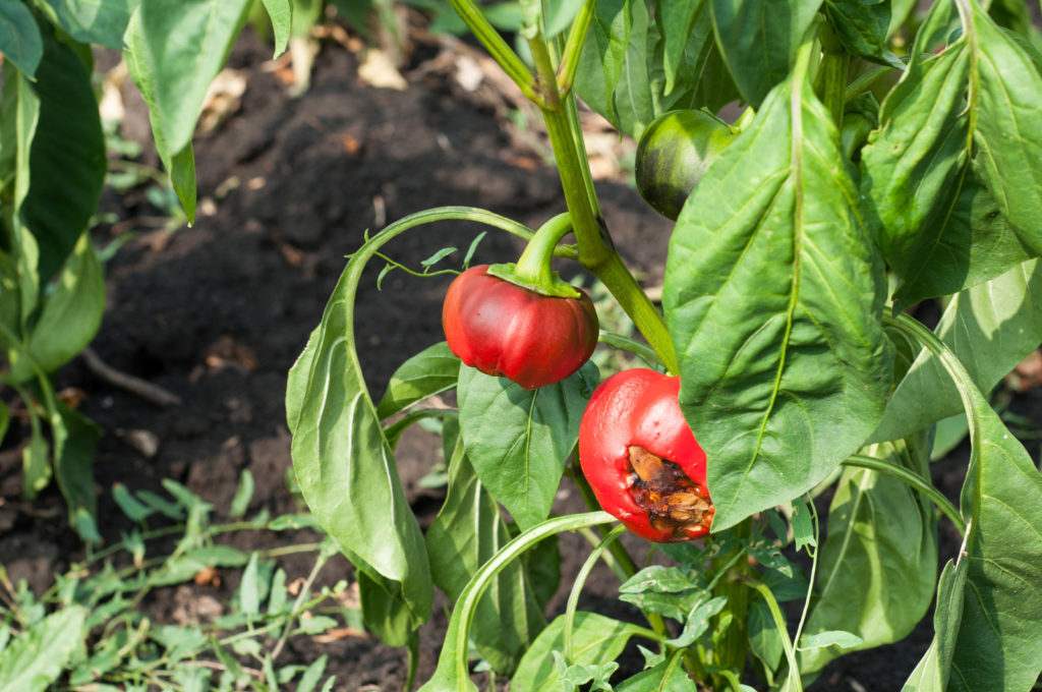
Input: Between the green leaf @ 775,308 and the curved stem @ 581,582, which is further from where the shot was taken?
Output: The curved stem.
